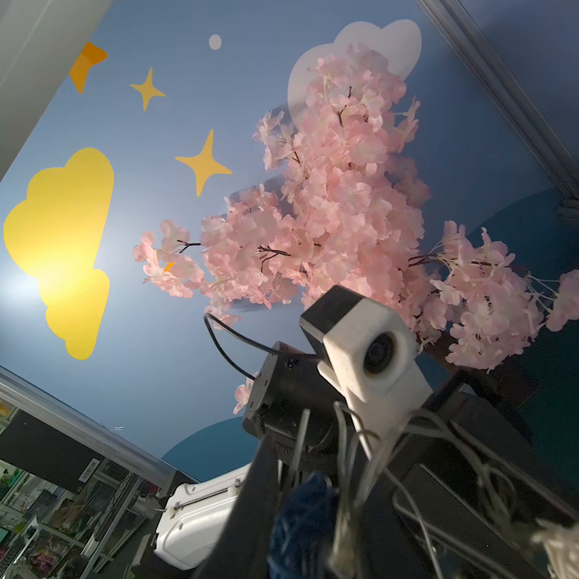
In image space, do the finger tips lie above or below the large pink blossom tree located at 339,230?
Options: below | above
below
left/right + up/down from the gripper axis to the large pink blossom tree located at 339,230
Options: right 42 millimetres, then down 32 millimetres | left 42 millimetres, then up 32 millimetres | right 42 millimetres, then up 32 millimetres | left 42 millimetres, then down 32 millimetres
right 42 millimetres, then down 32 millimetres
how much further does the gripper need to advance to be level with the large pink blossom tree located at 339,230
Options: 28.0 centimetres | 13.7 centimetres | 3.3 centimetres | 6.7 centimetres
28.0 centimetres
